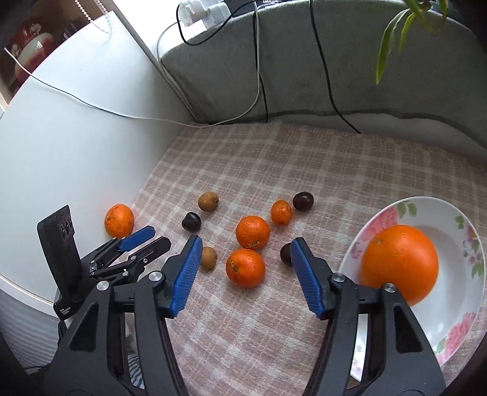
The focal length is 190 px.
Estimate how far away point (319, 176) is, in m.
0.225
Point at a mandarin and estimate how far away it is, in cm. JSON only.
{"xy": [245, 267], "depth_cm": 16.8}
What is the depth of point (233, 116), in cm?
38.2
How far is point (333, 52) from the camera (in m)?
0.168
